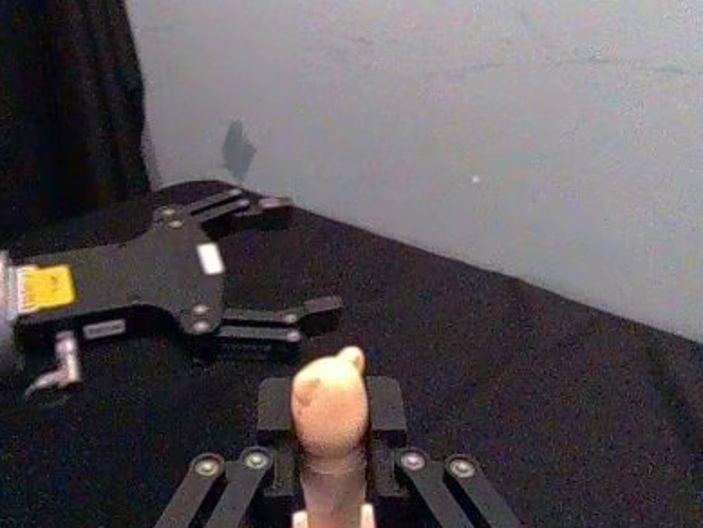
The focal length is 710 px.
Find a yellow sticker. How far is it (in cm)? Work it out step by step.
Position in the image: (44, 286)
Edges: (20, 289), (73, 289)
Size in pixels = 73 - 20 = 53 px
True size ≈ 2.4 cm
Depth = focal length * true size / size in pixels = 710 * 2.4 / 53 = 32.2 cm
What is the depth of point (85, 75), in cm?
91.2
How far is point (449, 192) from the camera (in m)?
0.60
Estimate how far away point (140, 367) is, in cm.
52.2
